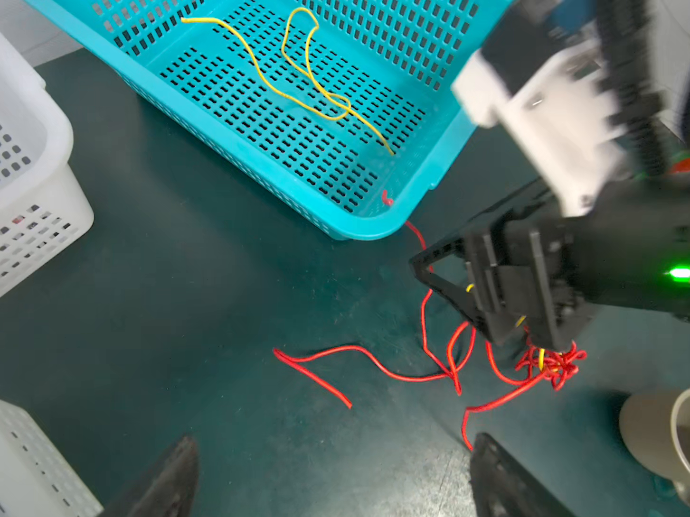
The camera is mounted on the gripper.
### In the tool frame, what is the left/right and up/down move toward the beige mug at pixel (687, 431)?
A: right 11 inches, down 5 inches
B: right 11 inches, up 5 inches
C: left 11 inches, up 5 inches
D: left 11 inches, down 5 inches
A: right 11 inches, down 5 inches

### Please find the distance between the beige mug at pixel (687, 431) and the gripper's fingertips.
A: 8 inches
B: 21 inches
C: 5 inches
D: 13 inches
D: 13 inches

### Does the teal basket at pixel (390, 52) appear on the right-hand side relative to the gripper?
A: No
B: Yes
B: Yes

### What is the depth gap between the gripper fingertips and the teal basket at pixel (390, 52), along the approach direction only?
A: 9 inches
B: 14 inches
B: 14 inches

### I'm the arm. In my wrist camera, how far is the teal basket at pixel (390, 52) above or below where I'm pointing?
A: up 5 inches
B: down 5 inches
A: up 5 inches

